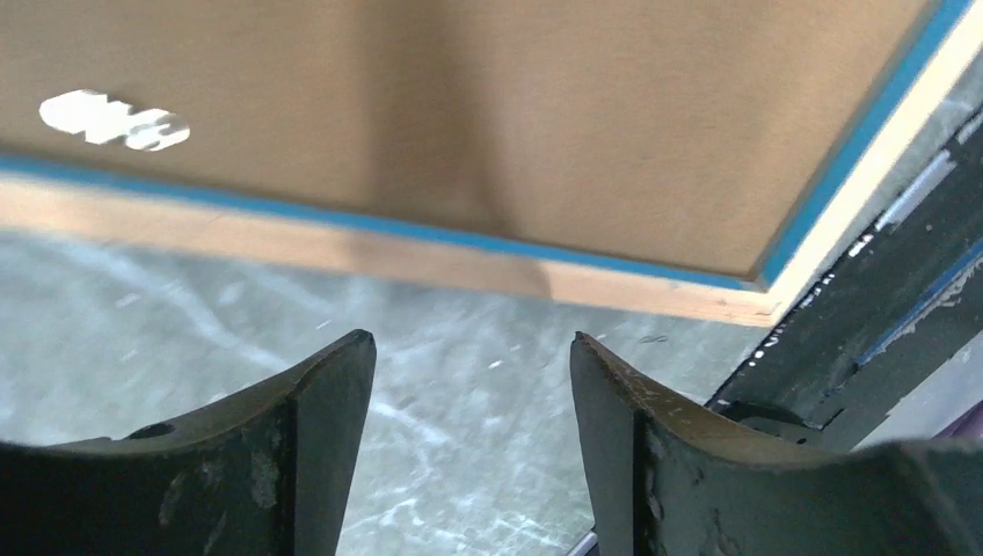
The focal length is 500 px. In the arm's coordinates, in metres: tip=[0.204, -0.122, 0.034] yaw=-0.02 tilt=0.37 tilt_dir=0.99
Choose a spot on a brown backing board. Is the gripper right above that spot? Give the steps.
Brown backing board: at (616, 127)
Where the gripper would land: (455, 283)
Gap right in the picture: about 0.048 m
Gap up in the picture: about 0.054 m
Picture right, in the arm's axes = (cos(yaw), sin(yaw)) = (cos(-0.02), sin(-0.02)) = (1.000, -0.020)
Picture up, in the arm's axes = (-sin(yaw), cos(yaw)) = (0.020, 1.000)
Move = gap right * picture right + gap up * picture up = 0.048 * (1.000, -0.020) + 0.054 * (0.020, 1.000) = (0.049, 0.053) m
New position = tip + move = (0.204, -0.122) + (0.049, 0.053) = (0.253, -0.069) m
Length of the move = sqrt(0.049^2 + 0.053^2) = 0.072 m
Lined up (within 0.02 m)? 0.072 >= 0.02, so no
